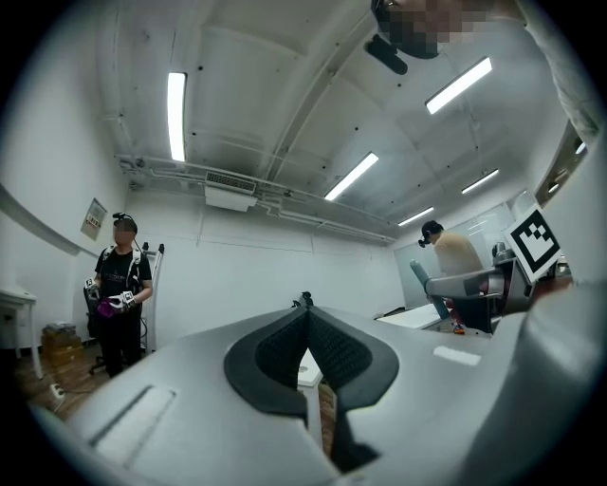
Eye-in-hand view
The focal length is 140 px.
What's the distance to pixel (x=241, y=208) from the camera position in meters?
About 2.39 meters.
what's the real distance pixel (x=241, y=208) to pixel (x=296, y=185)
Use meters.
About 1.22 meters.
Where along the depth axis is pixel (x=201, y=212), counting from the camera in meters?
About 2.13 meters.
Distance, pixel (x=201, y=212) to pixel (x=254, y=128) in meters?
About 1.61 meters.
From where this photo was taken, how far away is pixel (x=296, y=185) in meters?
About 2.88 meters.
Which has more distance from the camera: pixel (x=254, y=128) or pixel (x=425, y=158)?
Pixel (x=425, y=158).
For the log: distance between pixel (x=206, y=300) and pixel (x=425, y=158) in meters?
About 4.68 meters.
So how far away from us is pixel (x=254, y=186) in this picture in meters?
About 2.18 meters.
